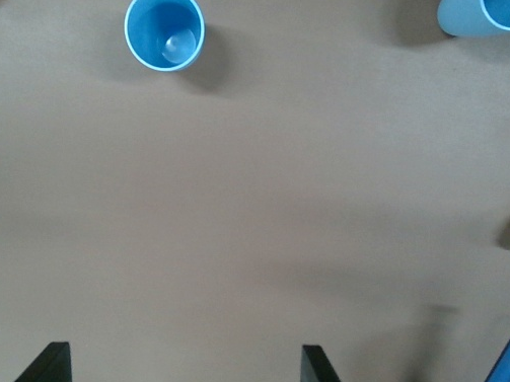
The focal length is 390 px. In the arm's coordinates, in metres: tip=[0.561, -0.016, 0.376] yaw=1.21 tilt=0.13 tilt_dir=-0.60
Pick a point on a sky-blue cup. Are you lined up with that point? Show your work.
Sky-blue cup: pixel (164, 19)
Going straight down, the gripper lands at: (212, 189)
Offset right in the image ~ -0.052 m
Offset up in the image ~ 0.207 m
Image right, in the arm's axes = (cos(yaw), sin(yaw)) = (cos(1.21), sin(1.21)) = (0.353, 0.936)
Image up, in the arm's axes = (-sin(yaw), cos(yaw)) = (-0.936, 0.353)
Move = offset right * image right + offset up * image up = -0.052 * (0.353, 0.936) + 0.207 * (-0.936, 0.353) = (-0.212, 0.024) m
Target = tip + move = (0.561, -0.016) + (-0.212, 0.024) = (0.349, 0.008) m
Length of the move = sqrt((-0.212)**2 + 0.024**2) = 0.213 m
Lined up (within 0.02 m)? 0.213 >= 0.02, so no
